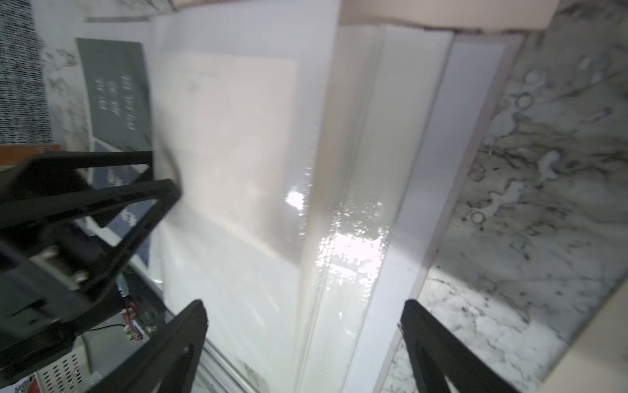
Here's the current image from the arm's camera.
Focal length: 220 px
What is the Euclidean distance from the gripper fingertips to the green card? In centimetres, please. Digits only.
28

